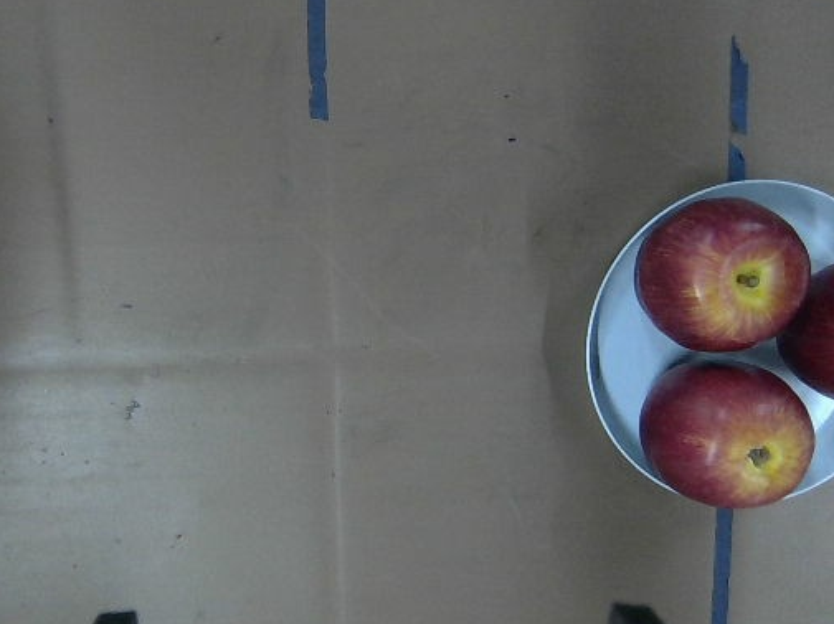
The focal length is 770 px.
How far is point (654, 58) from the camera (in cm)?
42.3
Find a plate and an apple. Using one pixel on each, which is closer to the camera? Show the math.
Plate: pixel (630, 350), depth ≈ 43.8 cm
Apple: pixel (722, 268), depth ≈ 37.1 cm
Compare the depths: 37.1 < 43.8
Closer: apple
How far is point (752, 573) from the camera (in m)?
0.462
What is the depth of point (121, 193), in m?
0.435
